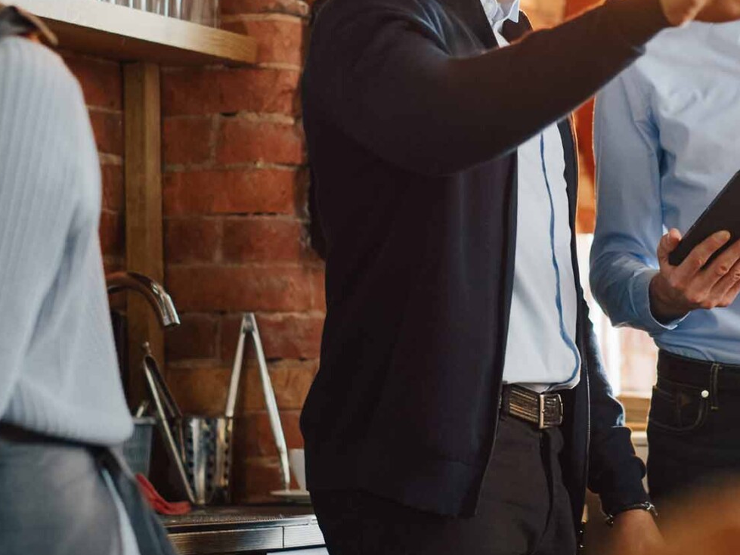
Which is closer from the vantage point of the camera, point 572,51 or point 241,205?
point 572,51

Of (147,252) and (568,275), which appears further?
(147,252)

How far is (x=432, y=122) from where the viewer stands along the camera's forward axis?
5.66 ft

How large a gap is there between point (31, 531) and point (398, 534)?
0.56 metres

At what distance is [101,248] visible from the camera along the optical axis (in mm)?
3166

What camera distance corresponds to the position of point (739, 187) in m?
1.96

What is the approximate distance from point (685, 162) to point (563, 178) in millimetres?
249

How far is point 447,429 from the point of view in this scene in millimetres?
1891

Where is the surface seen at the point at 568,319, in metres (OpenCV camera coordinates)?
(0.23, 0.05, 2.11)

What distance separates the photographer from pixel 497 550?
194cm

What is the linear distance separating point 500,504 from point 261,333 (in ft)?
3.97

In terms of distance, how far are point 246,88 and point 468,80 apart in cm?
147

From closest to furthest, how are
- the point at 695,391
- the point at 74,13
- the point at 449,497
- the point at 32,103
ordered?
1. the point at 32,103
2. the point at 449,497
3. the point at 695,391
4. the point at 74,13

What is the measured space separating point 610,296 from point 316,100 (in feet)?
1.77

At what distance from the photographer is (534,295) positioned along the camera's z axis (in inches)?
80.5

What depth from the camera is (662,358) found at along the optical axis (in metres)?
2.31

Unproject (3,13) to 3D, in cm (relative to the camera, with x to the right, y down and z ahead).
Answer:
(-29, -21, 150)

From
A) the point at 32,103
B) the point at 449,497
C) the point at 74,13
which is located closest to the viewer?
the point at 32,103

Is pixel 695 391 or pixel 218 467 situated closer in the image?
pixel 695 391

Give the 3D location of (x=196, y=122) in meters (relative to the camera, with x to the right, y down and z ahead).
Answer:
(-0.29, -0.27, 3.16)

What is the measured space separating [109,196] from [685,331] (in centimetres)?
123

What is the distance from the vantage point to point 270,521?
8.63ft

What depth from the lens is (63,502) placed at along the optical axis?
1459 millimetres
